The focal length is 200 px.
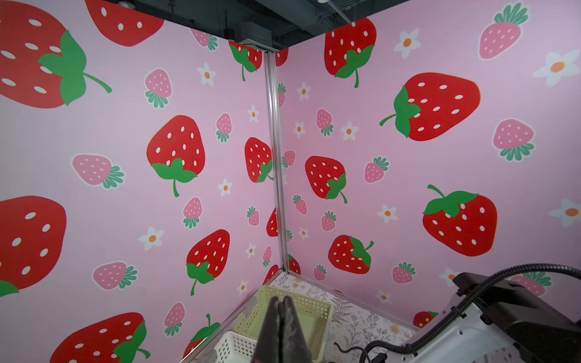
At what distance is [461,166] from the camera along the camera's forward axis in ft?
1.810

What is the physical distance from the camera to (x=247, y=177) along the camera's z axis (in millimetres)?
831

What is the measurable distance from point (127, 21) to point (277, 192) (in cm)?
71.7

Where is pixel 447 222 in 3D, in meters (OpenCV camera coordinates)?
(0.497, 0.090, 0.607)

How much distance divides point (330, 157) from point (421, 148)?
29.3cm

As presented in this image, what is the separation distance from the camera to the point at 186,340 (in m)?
0.693

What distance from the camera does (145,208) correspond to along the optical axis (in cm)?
55.2

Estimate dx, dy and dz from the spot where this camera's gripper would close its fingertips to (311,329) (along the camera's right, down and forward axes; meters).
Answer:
(0.108, 0.417, 0.636)

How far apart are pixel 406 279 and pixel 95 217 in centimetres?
95.0

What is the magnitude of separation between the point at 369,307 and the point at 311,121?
0.747 m

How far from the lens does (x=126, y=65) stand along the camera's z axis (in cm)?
48.4

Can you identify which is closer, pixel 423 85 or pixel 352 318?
pixel 423 85

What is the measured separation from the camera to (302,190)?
0.904m

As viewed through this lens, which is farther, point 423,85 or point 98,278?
point 423,85

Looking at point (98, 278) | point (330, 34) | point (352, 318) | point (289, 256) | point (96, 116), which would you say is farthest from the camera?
point (289, 256)

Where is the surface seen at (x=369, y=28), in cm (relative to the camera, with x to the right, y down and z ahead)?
(25.5, -44.3, 59.2)

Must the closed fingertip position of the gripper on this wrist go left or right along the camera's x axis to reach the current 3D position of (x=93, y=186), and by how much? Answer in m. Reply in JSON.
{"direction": "left", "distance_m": 0.431}

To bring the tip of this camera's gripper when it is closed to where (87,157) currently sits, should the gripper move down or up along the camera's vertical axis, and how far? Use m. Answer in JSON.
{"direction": "up", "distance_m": 0.120}

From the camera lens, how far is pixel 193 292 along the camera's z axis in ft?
2.285

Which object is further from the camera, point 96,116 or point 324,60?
point 324,60

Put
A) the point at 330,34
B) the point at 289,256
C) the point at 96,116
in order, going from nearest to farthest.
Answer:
the point at 96,116, the point at 330,34, the point at 289,256

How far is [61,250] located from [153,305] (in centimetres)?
27.2

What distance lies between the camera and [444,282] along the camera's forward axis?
2.147 feet

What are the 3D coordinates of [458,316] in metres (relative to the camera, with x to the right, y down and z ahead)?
(0.271, 0.179, 0.308)

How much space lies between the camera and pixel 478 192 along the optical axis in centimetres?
54.5

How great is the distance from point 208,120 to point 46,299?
0.552m

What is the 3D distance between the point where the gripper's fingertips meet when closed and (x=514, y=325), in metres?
0.353
